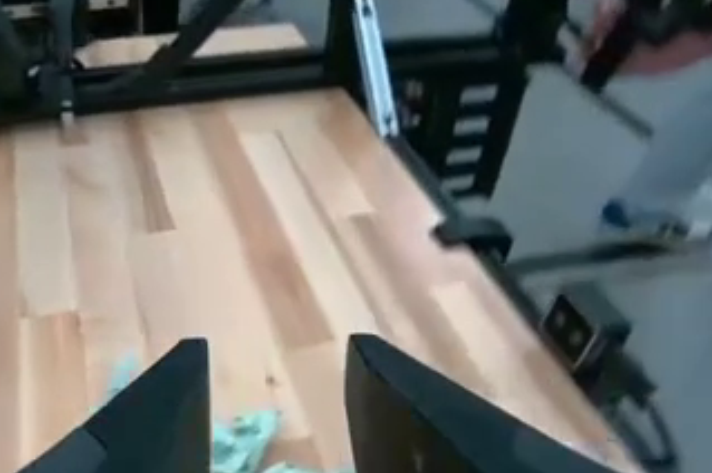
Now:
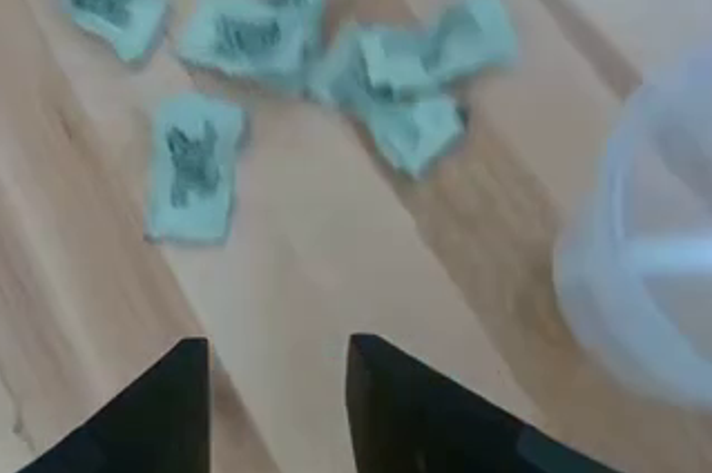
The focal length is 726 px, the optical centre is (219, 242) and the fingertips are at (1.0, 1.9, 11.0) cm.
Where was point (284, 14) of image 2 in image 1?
[240, 441]
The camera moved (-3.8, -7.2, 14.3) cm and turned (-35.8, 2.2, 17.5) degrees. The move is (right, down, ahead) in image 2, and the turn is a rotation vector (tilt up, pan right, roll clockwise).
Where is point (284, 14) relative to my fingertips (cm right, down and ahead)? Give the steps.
Match in image 1: (240, 441)
Lens distortion: small
With the camera's turn undone = (240, 441) rotated by (35.8, -2.2, -17.5) degrees = (200, -33)
Shift in x = 200 - 284 = -84 px
Pixels from centre = 200 - 219 = -19 px
Depth = (focal length × move right - pixels from centre × move ahead) / shift = (726 × (-3.8) - (-19) × 14.3) / (-84) = (-2758.8 - (-271.7)) / (-84) = -2487.1 / (-84) = 29.6 cm
Right of the camera = (x - centre x) × depth / focal length = (284 - 219) × 29.6 / 726 = 2.7 cm
Down from the camera = (y - centre y) × depth / focal length = (14 - 242) × 29.6 / 726 = -9.3 cm
Offset = (right, down, depth) - fingertips = (2.7, -9.3, 29.6) - (1.0, 1.9, 11.0) = (1.7, -11.2, 18.6) cm
Between the fingers? no
